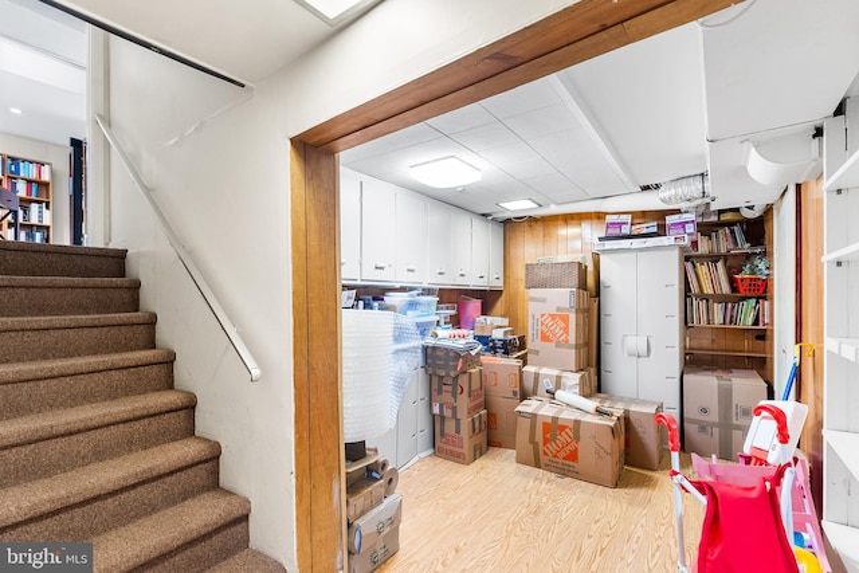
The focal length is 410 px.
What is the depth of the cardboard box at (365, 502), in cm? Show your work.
Endpoints: (346, 509), (384, 482)
Physical span ≈ 21.0 cm
Apparent span = √((384 - 346)² + (509 - 482)²) = 47 px
Depth = focal length · physical span / apparent span = 410 · 21.0 / 47 = 183.2 cm
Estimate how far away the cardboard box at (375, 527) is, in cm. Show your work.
Endpoints: (348, 544), (401, 502)
Physical span ≈ 31.1 cm
Apparent span = √((401 - 348)² + (544 - 502)²) = 68 px
Depth = focal length · physical span / apparent span = 410 · 31.1 / 68 = 187.5 cm
